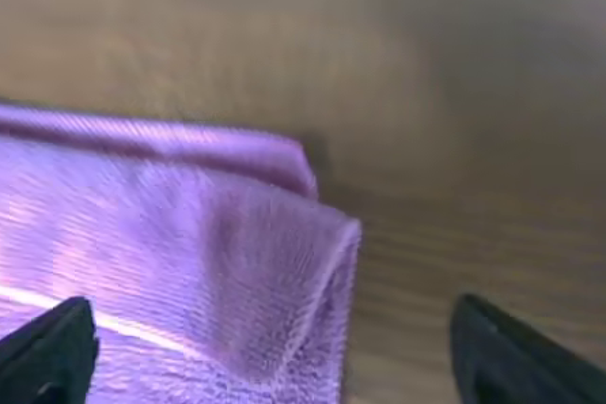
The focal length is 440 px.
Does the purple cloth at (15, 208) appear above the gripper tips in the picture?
Yes.

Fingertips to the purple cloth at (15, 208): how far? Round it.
~11 centimetres.

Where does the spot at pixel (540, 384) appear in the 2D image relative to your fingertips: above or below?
Below.

